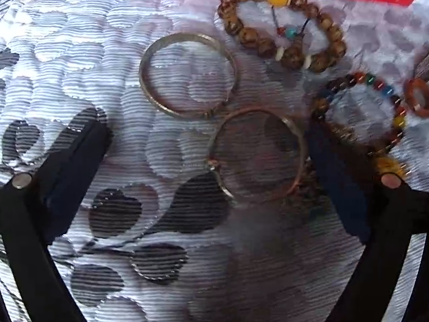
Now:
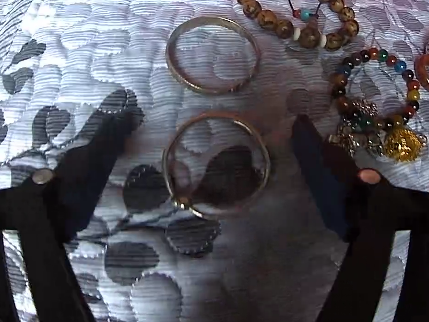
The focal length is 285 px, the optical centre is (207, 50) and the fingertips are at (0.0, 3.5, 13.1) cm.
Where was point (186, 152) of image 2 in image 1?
[155, 177]
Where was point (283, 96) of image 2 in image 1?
[260, 121]
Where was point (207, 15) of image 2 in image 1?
[185, 31]
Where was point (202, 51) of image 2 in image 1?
[178, 70]
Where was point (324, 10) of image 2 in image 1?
[311, 28]
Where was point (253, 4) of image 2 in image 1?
[235, 21]
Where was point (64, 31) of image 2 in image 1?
[38, 41]
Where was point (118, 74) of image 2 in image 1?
[89, 90]
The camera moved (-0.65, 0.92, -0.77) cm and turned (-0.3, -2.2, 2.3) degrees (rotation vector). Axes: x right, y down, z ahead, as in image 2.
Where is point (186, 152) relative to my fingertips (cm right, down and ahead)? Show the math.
Match in image 1: (155, 177)
Lens distortion: too large to triangulate
Depth by eye ≈ 11.7 cm
Right of the camera ≈ -0.9 cm
Down from the camera ≈ 4.4 cm
From the fingertips = (right, down, depth) − fingertips = (-0.9, 4.4, 11.7) − (0.0, 3.5, 13.1) = (-0.9, 0.9, -1.4) cm
Is that point where the fingertips would close? yes
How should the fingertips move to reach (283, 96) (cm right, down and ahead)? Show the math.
Match in image 1: (260, 121)
Lens distortion: small
Corrected for the turn = (260, 121) rotated by (0.3, 2.2, -2.3) degrees = (274, 118)
Parallax in y = 118 − 96 = 22 px
Pixels from centre = 118 − 50 = 68 px
Depth = (focal length × move down − pixels from centre × move ahead) / parallax = (285 × 0.92 − 68 × (-0.77)) / 22 = (262.2 − (-52.36)) / 22 = 314.56 / 22 = 14.3 cm
Right of the camera ≈ 4.0 cm
Down from the camera ≈ 2.4 cm
From the fingertips = (right, down, depth) − fingertips = (4.0, 2.4, 14.3) − (0.0, 3.5, 13.1) = (4.0, -1.1, 1.2) cm
Is that point where the fingertips would close? maybe
